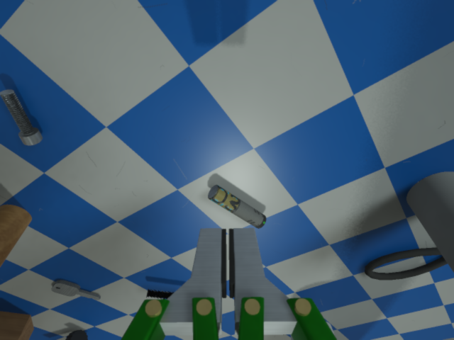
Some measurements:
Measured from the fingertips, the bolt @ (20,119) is 118 millimetres away.
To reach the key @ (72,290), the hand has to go left.
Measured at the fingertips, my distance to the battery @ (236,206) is 67 millimetres.
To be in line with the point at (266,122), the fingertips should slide 21 millimetres to the right.
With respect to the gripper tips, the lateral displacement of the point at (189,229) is 28 millimetres to the left.
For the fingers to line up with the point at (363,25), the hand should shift 58 millimetres to the right.
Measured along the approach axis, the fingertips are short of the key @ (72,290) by 54 millimetres.
